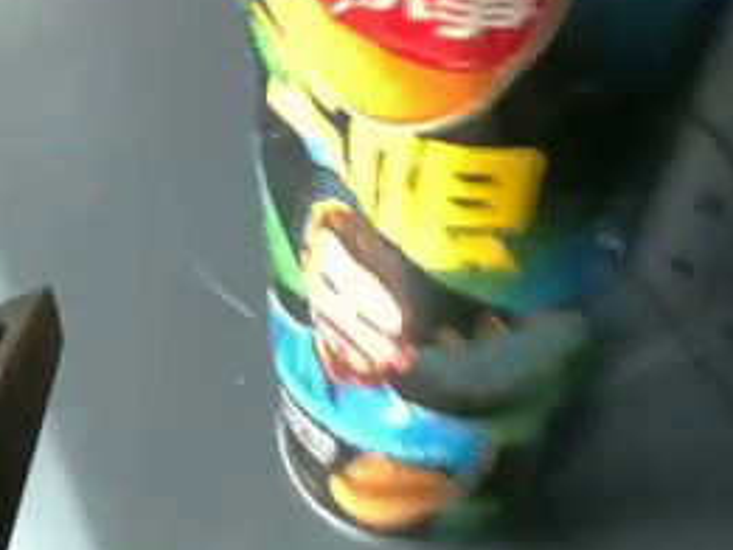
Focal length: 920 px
Relative to the camera, point (352, 441) sits at a depth of 7 inches.
Relative to the camera, point (341, 37) sits at a depth of 4 inches.
Relative to the camera, point (60, 259) sits at a depth of 11 inches.
Relative to the camera, point (169, 57) sits at a depth of 13 inches.
Relative to the camera, point (681, 343) sits at a depth of 10 inches.
